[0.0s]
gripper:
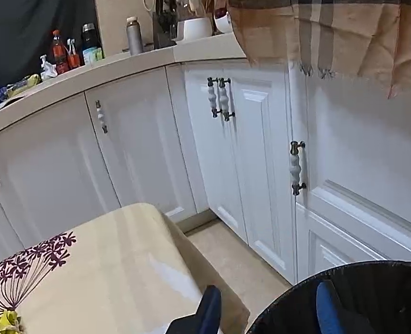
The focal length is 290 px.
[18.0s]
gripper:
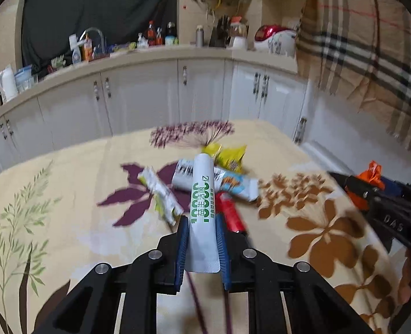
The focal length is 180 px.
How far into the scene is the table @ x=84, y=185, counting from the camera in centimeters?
Approximately 21.4 cm.

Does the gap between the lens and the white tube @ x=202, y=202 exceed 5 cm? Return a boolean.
True

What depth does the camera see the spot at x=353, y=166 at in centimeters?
Approximately 43.9 cm.

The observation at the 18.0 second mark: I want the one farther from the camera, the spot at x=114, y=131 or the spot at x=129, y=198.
The spot at x=114, y=131.

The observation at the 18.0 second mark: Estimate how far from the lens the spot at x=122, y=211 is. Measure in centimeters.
Approximately 18.4 cm.

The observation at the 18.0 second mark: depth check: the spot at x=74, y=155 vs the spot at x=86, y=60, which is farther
The spot at x=86, y=60.

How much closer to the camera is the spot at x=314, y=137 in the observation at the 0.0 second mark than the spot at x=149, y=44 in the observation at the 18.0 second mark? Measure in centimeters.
66.9 cm.

